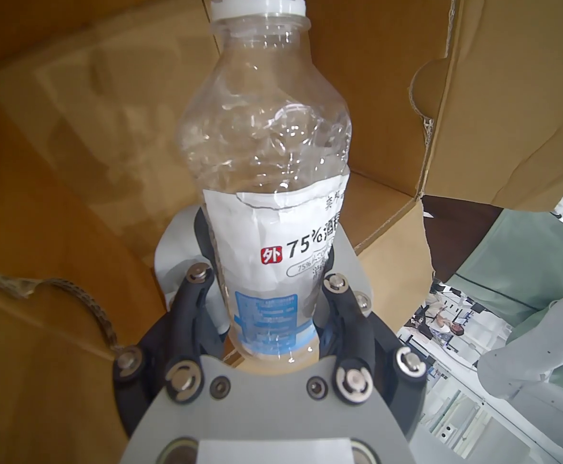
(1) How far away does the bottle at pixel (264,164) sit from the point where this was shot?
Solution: Approx. 0.07 metres
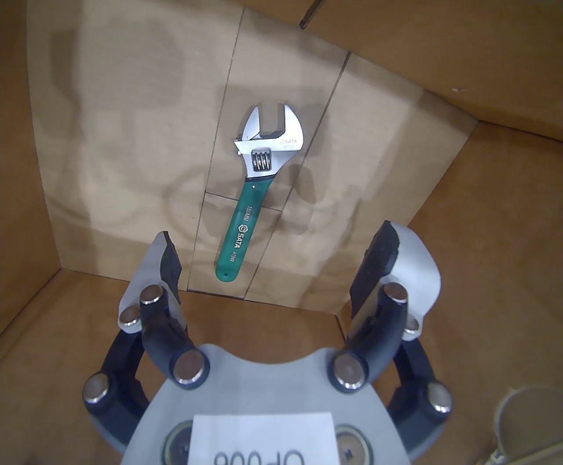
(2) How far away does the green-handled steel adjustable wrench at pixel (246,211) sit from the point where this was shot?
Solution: Approx. 0.16 metres
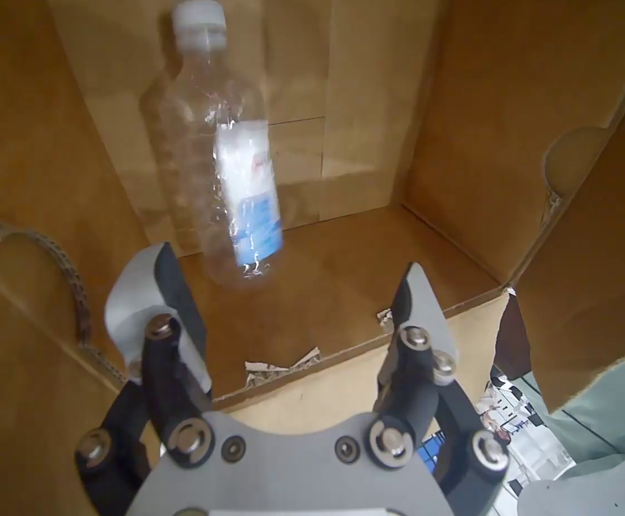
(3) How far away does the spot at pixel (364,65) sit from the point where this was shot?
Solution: Approx. 0.22 metres
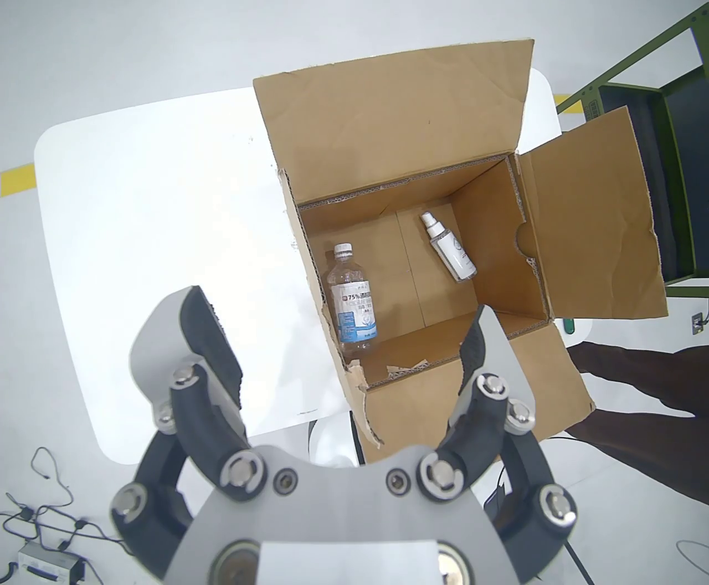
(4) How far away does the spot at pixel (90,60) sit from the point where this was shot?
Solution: Approx. 0.95 metres
